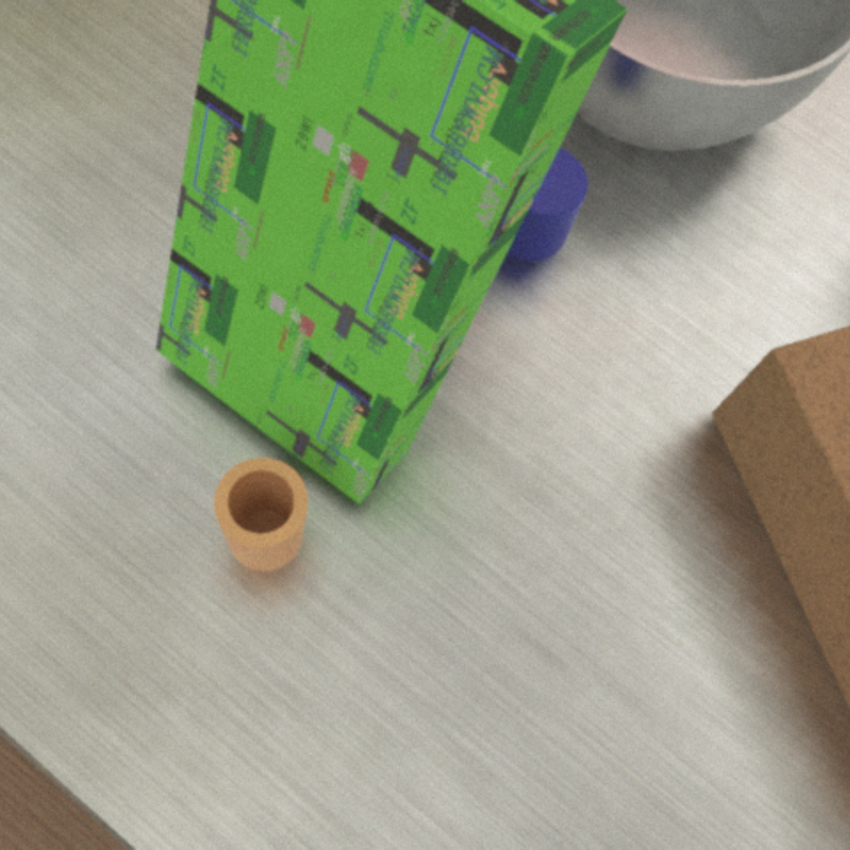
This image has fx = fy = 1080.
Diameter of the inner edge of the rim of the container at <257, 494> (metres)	0.022 metres
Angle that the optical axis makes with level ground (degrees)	68°
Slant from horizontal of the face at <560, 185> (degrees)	0°
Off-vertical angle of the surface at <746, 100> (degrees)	2°
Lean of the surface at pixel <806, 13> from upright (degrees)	21°
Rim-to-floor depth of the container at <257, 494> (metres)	0.039 metres
